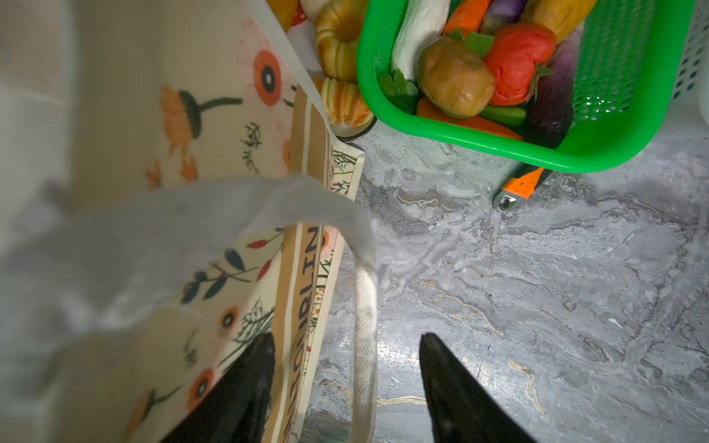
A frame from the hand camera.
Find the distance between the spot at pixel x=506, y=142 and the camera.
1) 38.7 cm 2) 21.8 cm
2) 21.8 cm
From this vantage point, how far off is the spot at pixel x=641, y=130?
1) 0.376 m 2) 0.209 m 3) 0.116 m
2) 0.209 m
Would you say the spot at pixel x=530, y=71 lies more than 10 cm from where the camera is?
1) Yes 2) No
1) Yes
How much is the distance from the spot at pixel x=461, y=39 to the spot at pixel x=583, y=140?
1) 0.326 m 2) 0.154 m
2) 0.154 m
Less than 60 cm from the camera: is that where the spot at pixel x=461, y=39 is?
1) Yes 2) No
1) Yes
